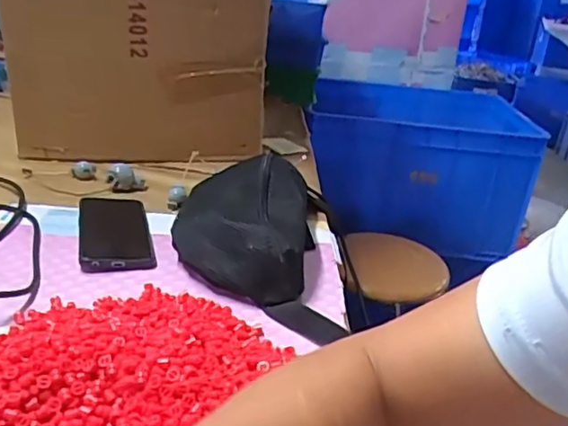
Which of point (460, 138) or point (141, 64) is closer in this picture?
point (141, 64)

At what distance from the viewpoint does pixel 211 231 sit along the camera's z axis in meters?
0.636

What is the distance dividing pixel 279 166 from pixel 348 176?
0.765 m

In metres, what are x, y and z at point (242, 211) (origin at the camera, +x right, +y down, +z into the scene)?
(-0.048, -0.002, 0.681)

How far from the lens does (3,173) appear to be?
3.106 ft

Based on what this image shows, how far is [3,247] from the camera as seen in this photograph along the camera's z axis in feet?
2.246

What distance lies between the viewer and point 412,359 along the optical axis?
298 millimetres

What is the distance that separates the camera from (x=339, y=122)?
5.045 feet

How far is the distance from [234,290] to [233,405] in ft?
1.094

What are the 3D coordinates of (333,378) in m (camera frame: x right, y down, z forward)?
(0.024, 0.081, 0.293)

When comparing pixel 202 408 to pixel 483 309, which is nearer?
pixel 483 309

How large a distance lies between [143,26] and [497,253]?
3.685 feet

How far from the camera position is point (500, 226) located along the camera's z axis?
1633 millimetres

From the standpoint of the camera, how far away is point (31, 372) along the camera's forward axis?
1.401ft

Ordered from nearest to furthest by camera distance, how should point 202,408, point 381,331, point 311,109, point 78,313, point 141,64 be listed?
1. point 381,331
2. point 202,408
3. point 78,313
4. point 141,64
5. point 311,109

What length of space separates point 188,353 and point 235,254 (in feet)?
0.511

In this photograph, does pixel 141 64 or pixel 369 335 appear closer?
pixel 369 335

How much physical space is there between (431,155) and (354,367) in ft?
4.397

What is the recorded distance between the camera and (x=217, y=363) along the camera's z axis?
0.465 metres

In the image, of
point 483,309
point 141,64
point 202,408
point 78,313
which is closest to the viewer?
point 483,309

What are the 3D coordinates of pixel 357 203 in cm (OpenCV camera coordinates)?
(18.4, -2.4, 150.3)

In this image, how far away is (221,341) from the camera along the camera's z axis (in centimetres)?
49.8

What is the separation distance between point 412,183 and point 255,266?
41.31 inches
